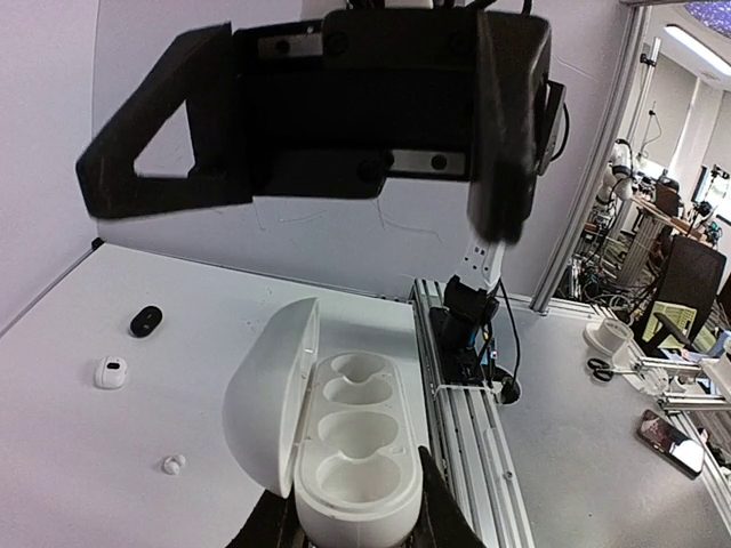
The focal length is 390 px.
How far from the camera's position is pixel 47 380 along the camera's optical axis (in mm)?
424

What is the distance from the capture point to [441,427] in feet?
1.696

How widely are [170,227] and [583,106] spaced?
89.2 centimetres

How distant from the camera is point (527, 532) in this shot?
368mm

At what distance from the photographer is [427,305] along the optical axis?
2.557 feet

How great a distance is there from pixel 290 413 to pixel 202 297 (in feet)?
2.182

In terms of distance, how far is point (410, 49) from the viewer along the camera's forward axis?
0.353ft

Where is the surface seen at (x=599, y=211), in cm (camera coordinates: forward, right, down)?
(231.5, 169.1, -38.4)

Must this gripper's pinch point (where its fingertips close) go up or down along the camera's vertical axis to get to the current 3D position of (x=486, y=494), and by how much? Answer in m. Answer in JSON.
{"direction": "down", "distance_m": 0.235}

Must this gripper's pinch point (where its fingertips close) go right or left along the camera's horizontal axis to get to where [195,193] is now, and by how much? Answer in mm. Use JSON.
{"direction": "left", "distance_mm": 49}

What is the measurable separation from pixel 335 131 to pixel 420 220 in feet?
2.129

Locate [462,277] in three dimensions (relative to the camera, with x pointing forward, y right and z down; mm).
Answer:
(603, 170, 17)

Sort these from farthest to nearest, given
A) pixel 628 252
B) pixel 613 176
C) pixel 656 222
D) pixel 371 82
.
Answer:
pixel 628 252 > pixel 656 222 > pixel 613 176 > pixel 371 82

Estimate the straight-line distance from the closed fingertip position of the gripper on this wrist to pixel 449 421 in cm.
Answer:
48.3

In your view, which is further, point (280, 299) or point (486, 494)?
point (280, 299)

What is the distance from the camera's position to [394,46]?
0.355 feet

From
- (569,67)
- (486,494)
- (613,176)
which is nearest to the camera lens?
(486,494)

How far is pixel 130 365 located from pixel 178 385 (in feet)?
0.284

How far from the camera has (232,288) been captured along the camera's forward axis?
723 millimetres

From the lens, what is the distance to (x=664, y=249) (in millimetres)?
2487

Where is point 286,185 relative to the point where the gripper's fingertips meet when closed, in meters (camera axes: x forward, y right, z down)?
(0.048, -0.025, -0.083)

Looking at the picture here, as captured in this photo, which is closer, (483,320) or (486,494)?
(486,494)

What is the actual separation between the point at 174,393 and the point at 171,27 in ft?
2.096

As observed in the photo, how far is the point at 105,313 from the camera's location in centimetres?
57.8

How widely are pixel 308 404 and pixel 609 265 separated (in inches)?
145.29

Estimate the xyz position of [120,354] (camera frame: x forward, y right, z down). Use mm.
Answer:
(511, -358, 133)

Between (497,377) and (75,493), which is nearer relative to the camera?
(75,493)
